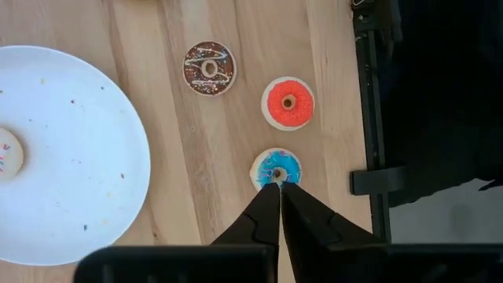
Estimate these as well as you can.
> Measure how far the small blue donut at (277, 167) and the white plate at (72, 199) are from each other. Roughly is fine.
200 mm
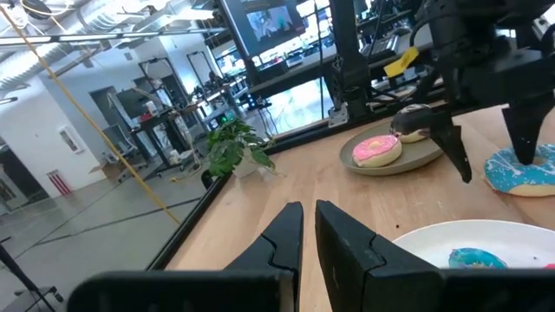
> Measure how far the grey plate at (421, 154) and the leafy plant at (234, 138) are from each other. Roughly is fine.
399 mm
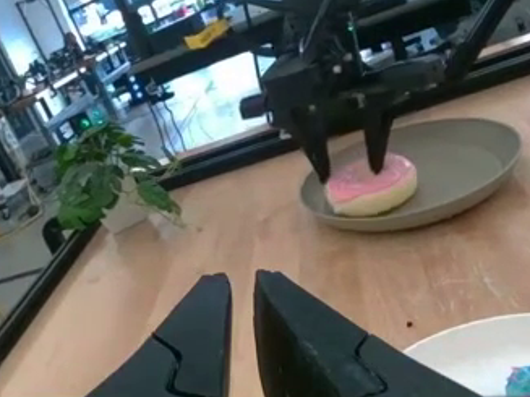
> Measure how far the pink donut at (365, 193) and the leafy plant at (106, 157) are from each other. Roughly is fine.
337 mm
